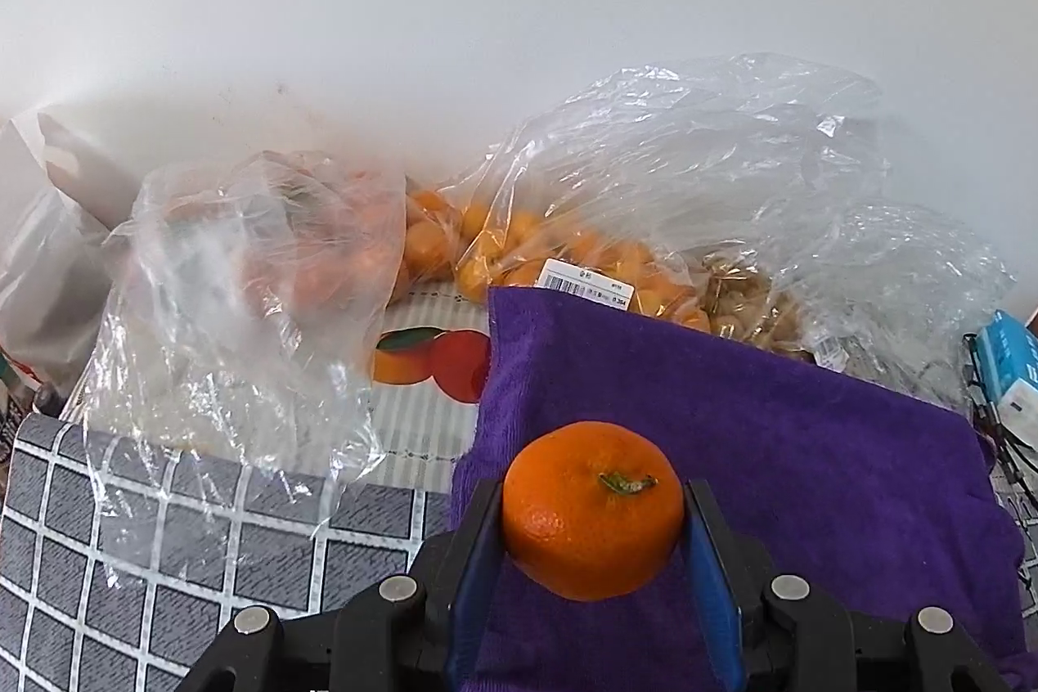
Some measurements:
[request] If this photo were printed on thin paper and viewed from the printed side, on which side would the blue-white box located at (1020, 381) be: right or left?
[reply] right
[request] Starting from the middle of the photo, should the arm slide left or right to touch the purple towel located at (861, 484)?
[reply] right
